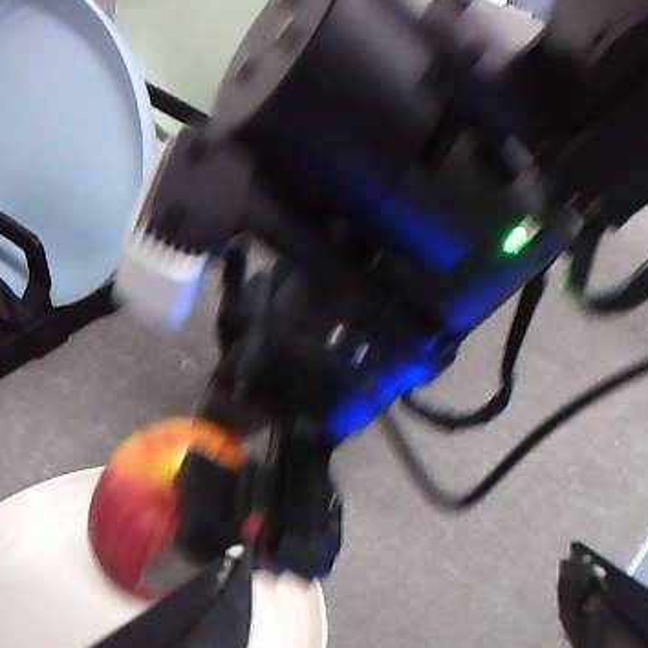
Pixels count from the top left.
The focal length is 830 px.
Scanning the photo from its left edge to its right, does the centre come before or after the apple? -> after
Suppose the photo fades out column by column, beginning on the right. Is the apple gone before the middle of the picture? -> no
